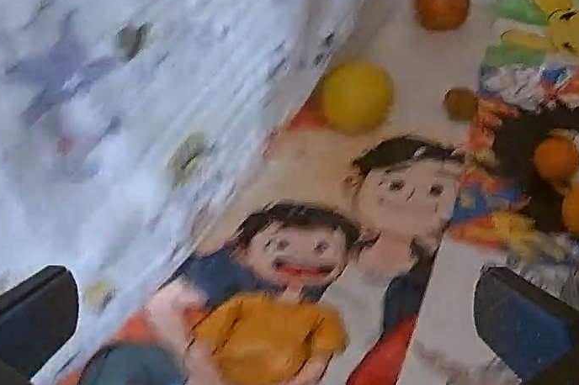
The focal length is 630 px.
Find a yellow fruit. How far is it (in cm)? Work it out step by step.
Position in the image: (357, 97)
Opposite edges: (353, 60), (360, 134)
Size in the image = sqrt((360 - 353)**2 + (134 - 60)**2) = 74 px
Physical size ~ 5.7 cm
Distance = focal length * physical size / size in the image = 630 * 5.7 / 74 = 48.5 cm
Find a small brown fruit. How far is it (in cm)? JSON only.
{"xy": [459, 102], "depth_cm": 48.9}
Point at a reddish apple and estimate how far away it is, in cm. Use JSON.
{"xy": [440, 2], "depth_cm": 64.0}
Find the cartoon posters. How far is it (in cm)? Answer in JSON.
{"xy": [271, 294], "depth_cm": 34.0}
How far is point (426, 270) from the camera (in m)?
0.349
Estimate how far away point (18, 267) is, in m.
0.211
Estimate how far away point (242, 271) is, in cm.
35.6
